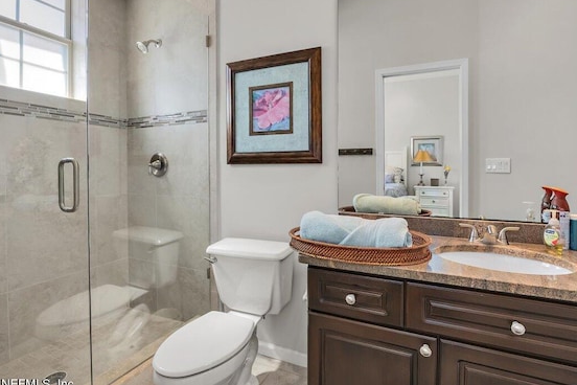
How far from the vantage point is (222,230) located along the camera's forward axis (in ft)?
7.00

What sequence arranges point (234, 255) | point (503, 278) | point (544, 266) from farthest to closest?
point (234, 255) → point (544, 266) → point (503, 278)

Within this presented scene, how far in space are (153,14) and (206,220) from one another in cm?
151

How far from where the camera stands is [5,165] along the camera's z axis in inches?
69.4

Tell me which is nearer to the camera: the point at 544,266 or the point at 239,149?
the point at 544,266

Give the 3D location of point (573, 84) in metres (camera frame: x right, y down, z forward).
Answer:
(1.17, -0.45, 1.23)

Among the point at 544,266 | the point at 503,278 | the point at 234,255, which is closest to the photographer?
the point at 503,278

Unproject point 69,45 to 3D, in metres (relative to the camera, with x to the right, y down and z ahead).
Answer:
(-1.52, -1.02, 2.12)

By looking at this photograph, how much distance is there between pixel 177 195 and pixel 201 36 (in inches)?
44.0

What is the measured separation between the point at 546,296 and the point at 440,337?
31cm

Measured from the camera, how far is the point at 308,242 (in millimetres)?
1166

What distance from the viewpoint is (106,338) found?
1.91 m

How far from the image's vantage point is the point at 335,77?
5.56ft

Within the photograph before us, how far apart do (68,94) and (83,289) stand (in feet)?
4.33

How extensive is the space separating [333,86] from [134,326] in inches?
77.8

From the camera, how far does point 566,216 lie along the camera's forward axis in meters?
1.22

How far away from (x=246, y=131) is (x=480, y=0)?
1396 millimetres

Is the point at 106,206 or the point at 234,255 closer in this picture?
the point at 234,255

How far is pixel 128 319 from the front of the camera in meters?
2.09

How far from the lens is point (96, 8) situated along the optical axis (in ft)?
6.68

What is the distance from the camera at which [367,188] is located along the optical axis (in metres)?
1.65

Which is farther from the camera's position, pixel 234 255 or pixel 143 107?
pixel 143 107

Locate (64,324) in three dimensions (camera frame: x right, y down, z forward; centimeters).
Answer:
(-140, 82, 198)
